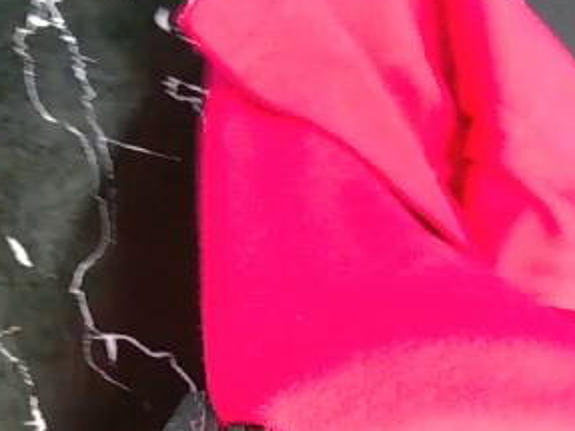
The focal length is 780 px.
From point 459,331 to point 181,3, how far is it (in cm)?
15.1

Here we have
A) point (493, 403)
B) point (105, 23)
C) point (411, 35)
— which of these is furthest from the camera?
point (105, 23)

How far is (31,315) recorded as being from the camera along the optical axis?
9.48 inches

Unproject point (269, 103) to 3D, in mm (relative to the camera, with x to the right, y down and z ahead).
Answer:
(-5, -27, 198)

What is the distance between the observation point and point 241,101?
20.3 cm

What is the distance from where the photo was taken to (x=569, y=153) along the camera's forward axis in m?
0.240

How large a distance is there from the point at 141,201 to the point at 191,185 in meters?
0.017

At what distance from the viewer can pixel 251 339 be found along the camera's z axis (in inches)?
5.71

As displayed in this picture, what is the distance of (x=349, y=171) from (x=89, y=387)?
0.117m

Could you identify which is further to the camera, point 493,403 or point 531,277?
point 531,277

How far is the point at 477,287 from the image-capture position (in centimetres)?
16.5

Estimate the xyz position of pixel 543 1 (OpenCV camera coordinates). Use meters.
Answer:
(0.091, -0.076, 0.297)

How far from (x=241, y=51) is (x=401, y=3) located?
1.97 inches

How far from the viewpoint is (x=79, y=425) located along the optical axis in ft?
0.808

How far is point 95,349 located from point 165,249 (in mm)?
40

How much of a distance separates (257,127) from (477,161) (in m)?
0.070

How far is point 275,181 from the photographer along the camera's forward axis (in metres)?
0.183

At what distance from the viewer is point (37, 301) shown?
0.792ft

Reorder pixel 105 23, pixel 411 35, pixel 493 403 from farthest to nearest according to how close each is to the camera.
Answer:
pixel 105 23, pixel 411 35, pixel 493 403

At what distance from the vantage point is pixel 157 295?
0.254m

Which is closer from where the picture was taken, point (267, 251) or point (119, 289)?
point (267, 251)

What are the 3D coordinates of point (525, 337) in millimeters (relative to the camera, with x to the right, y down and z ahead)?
(47, 24, 155)

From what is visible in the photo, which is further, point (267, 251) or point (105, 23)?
point (105, 23)
